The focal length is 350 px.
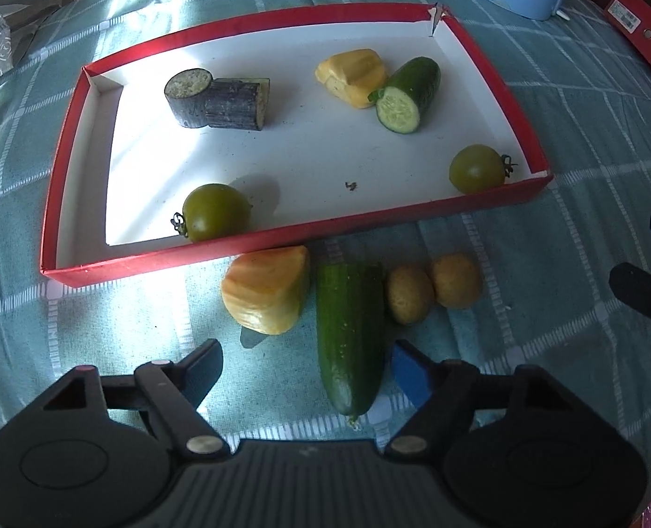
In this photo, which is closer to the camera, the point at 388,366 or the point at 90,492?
the point at 90,492

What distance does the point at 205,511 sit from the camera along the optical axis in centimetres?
4.3

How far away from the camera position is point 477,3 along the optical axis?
31.5 centimetres

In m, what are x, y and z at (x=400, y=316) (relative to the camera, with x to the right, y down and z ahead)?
(0.038, 0.026, 0.171)

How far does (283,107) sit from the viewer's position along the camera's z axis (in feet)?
0.735

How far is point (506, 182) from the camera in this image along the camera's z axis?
0.709 feet

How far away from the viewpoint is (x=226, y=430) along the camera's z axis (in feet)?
0.519

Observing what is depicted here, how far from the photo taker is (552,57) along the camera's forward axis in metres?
0.288

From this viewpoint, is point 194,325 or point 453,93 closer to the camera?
point 194,325

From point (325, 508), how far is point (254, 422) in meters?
0.129

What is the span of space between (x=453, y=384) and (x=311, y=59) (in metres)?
0.252

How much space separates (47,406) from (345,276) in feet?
0.430

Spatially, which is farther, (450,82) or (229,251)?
(450,82)

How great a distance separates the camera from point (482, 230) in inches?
8.08

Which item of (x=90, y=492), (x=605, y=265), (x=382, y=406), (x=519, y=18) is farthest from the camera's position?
(x=519, y=18)

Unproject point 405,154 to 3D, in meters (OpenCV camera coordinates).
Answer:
(0.053, -0.072, 0.217)

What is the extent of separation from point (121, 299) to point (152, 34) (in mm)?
274

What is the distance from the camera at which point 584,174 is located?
229mm

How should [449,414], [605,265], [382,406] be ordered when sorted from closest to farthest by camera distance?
1. [449,414]
2. [382,406]
3. [605,265]

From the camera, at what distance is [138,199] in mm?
198

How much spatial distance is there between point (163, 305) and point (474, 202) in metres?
0.187

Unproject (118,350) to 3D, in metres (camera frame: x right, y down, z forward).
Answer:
(-0.116, 0.050, 0.168)

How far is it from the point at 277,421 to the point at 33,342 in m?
0.166
